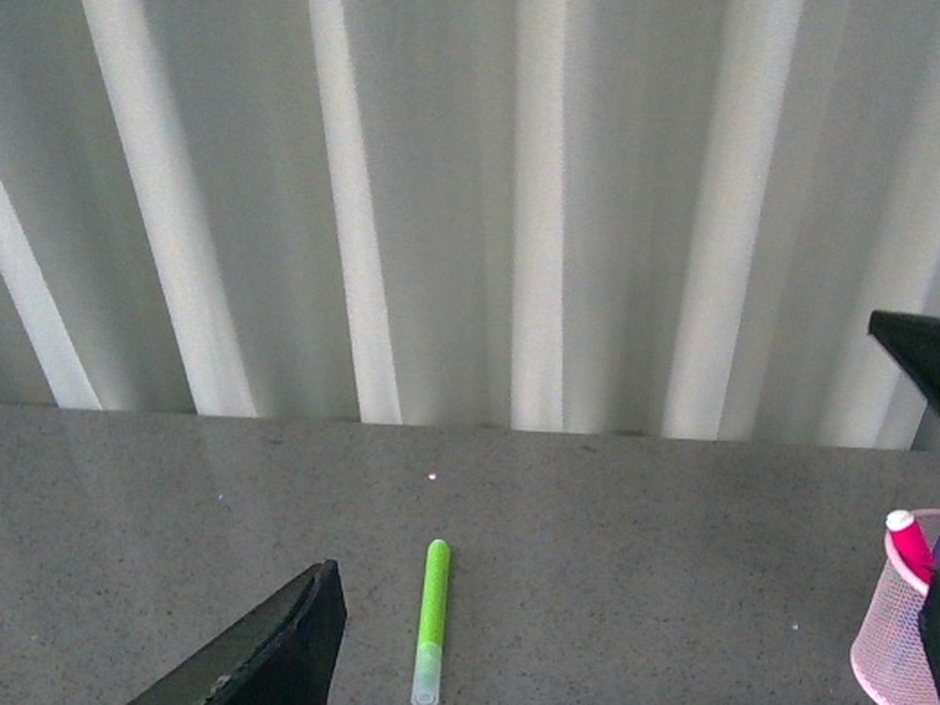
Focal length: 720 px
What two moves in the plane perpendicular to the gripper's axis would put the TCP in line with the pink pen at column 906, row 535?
Right by 186 mm, down by 176 mm
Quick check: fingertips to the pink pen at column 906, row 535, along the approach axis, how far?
About 244 mm
